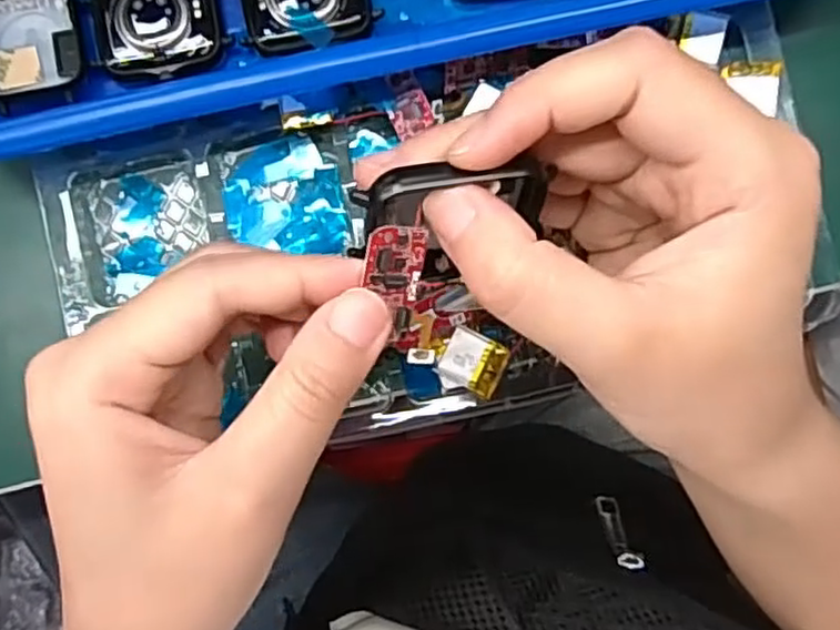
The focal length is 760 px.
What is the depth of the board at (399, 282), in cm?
17.8
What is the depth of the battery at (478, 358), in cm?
25.9
